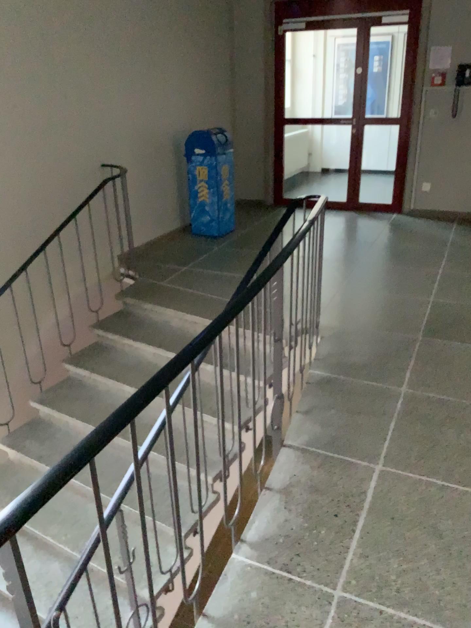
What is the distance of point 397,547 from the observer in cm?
189

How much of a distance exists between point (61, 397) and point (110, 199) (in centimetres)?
191

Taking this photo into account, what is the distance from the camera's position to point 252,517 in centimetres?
205

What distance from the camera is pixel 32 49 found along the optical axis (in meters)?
3.75

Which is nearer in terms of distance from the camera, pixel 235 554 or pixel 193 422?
pixel 235 554

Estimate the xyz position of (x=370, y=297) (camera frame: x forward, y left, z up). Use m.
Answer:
(4.07, -1.06, 0.08)

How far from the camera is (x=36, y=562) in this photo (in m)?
2.97

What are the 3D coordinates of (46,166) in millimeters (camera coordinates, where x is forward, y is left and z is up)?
(4008, 1435, 1072)

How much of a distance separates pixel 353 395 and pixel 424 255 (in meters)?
2.58

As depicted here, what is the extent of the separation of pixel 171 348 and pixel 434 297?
204 cm

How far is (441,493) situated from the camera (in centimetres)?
213

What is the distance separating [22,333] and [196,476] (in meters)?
2.60

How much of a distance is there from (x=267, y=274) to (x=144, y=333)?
208cm

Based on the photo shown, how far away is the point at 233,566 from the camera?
6.01 feet

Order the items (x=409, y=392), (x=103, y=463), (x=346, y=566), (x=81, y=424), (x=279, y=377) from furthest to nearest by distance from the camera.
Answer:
(x=81, y=424), (x=103, y=463), (x=409, y=392), (x=279, y=377), (x=346, y=566)

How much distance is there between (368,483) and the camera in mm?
2195

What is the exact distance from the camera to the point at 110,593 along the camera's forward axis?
136 cm

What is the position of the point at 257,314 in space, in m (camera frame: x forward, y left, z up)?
(2.72, -0.12, -0.04)

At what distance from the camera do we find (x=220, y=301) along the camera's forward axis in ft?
13.3

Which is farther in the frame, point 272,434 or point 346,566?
point 272,434

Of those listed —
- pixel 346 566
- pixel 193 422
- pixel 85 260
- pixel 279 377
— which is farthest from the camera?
pixel 85 260

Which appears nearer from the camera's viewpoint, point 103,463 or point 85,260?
point 103,463

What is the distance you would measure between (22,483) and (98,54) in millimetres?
3414
